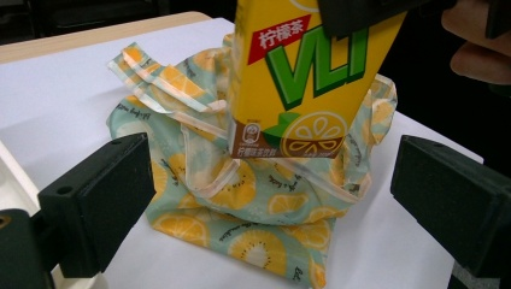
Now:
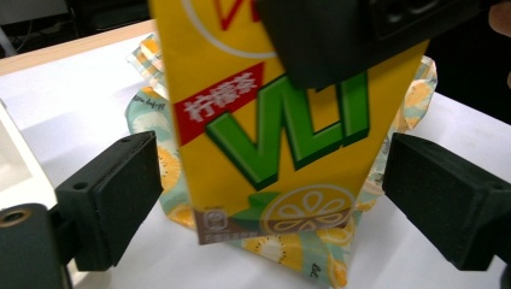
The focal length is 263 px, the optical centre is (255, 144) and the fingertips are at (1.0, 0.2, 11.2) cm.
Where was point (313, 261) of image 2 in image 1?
[296, 265]
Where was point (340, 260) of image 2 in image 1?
[320, 263]
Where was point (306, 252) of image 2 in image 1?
[289, 257]
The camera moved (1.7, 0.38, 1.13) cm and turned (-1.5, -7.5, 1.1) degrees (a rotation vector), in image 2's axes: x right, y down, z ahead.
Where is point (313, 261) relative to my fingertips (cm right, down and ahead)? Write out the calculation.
In image 1: (296, 265)
Lens distortion: small
With the camera's turn undone = (296, 265) rotated by (1.5, 7.5, -1.1) degrees = (334, 259)
Shift in x = 334 - 313 = 21 px
Pixels from centre = 334 - 255 = 79 px
Depth = (focal length × move right - pixels from centre × move ahead) / shift = (263 × 1.7 - 79 × 1.13) / 21 = (447.1 - 89.27) / 21 = 357.83 / 21 = 17.0 cm
Right of the camera = (x - centre x) × depth / focal length = (313 - 255) × 17.0 / 263 = 3.7 cm
Down from the camera = (y - centre y) × depth / focal length = (261 - 144) × 17.0 / 263 = 7.6 cm
From the fingertips = (right, down, depth) - fingertips = (3.7, 7.6, 17.0) - (1.0, 0.2, 11.2) = (2.7, 7.4, 5.8) cm
Between the fingers? no
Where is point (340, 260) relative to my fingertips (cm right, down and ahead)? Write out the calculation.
In image 1: (320, 263)
Lens distortion: small
With the camera's turn undone = (320, 263) rotated by (1.5, 7.5, -1.1) degrees = (359, 258)
Shift in x = 359 - 340 = 19 px
Pixels from centre = 359 - 255 = 104 px
Depth = (focal length × move right - pixels from centre × move ahead) / shift = (263 × 1.7 - 104 × 1.13) / 19 = (447.1 - 117.52) / 19 = 329.58 / 19 = 17.3 cm
Right of the camera = (x - centre x) × depth / focal length = (340 - 255) × 17.3 / 263 = 5.6 cm
Down from the camera = (y - centre y) × depth / focal length = (260 - 144) × 17.3 / 263 = 7.6 cm
From the fingertips = (right, down, depth) - fingertips = (5.6, 7.6, 17.3) - (1.0, 0.2, 11.2) = (4.6, 7.4, 6.1) cm
Between the fingers? no
